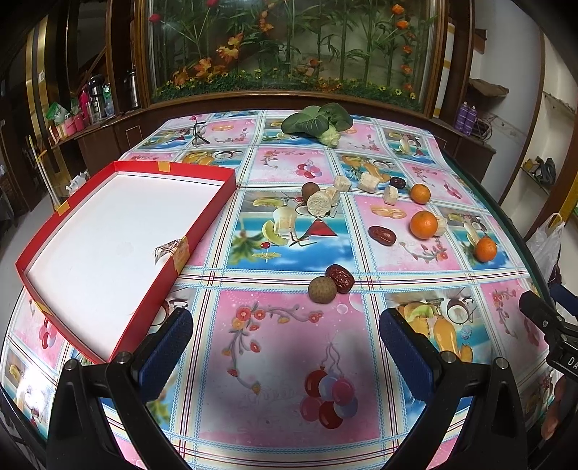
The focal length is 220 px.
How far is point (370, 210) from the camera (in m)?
0.261
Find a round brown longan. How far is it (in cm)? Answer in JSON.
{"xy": [322, 289], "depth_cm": 16.6}
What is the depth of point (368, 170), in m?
0.339
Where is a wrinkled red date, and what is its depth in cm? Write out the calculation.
Pixel: (340, 277)
Edges: (331, 265), (350, 290)
Apparent span = sqrt((350 - 331)^2 + (290 - 265)^2) = 31 px
Actual span: about 2.6 cm
Distance = focal length * actual span / apparent span = 220 * 2.6 / 31 = 18.5 cm
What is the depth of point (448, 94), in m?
0.941
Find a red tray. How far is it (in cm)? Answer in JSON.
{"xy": [120, 241], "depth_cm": 19.9}
